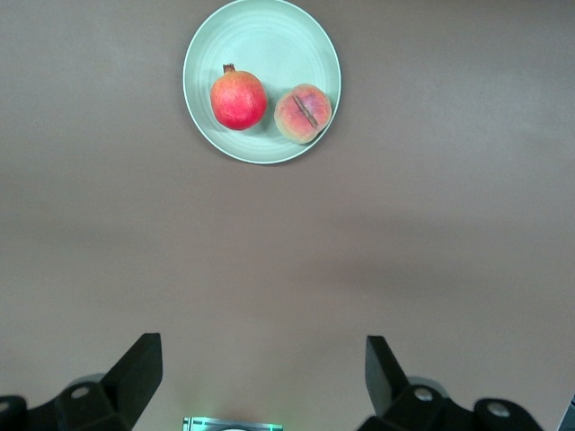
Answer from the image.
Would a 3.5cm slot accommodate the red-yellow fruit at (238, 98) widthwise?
no

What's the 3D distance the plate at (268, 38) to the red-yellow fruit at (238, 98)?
12.5cm

